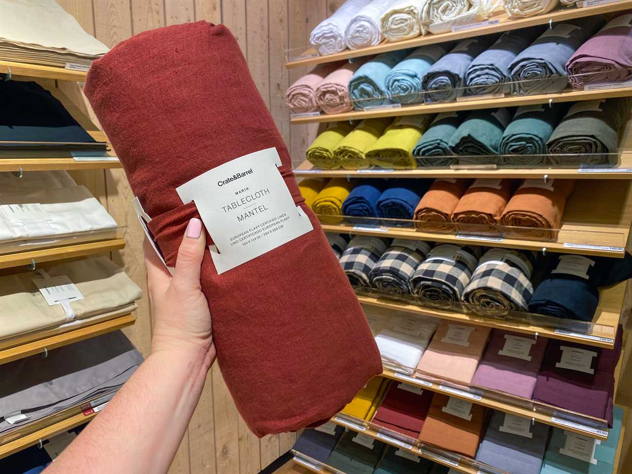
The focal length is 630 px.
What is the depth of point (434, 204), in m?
1.128
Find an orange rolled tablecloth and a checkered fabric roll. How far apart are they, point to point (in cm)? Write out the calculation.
Orange rolled tablecloth: pixel (537, 208), depth: about 102.6 cm
Checkered fabric roll: pixel (501, 281), depth: about 105.9 cm
Difference across the image: about 13.1 cm
Depth difference = 105.9 - 102.6 = 3.3 cm
Distance = sqrt(difference across the image^2 + depth difference^2) = sqrt(13.1^2 + 3.3^2) = 13.5 cm
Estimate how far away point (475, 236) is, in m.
1.101
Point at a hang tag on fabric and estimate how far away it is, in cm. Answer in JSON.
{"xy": [245, 209], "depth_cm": 59.4}
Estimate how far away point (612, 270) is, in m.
1.058
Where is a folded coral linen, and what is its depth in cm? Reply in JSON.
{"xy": [278, 271], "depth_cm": 60.0}
